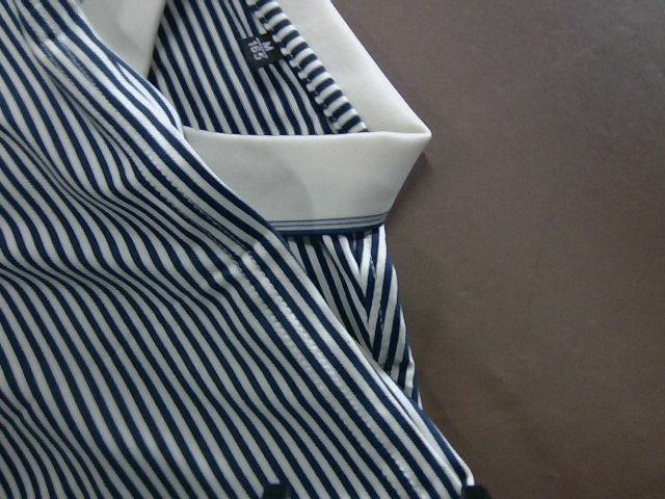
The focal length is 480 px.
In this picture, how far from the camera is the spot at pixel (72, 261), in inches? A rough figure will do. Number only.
8
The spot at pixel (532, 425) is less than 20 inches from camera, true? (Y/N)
Y
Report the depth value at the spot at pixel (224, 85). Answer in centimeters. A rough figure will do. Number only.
21
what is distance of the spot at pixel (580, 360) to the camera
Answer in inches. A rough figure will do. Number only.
7
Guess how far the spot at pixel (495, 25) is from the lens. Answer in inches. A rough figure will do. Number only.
8
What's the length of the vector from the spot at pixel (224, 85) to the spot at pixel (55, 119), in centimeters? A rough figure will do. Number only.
7
